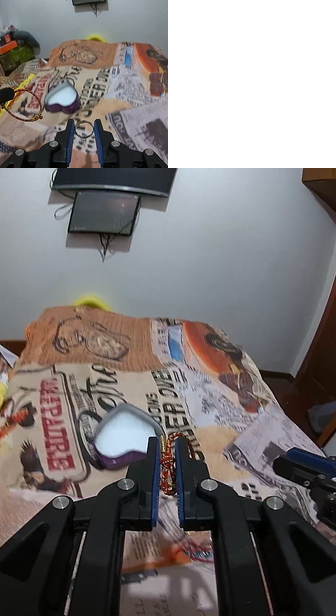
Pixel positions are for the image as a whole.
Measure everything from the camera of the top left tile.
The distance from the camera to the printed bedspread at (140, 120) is 232mm.
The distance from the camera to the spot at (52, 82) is 407mm.
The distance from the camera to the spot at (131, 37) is 1221mm.
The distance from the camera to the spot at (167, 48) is 1106mm.
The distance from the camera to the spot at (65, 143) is 75mm.
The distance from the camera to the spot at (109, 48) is 720mm.
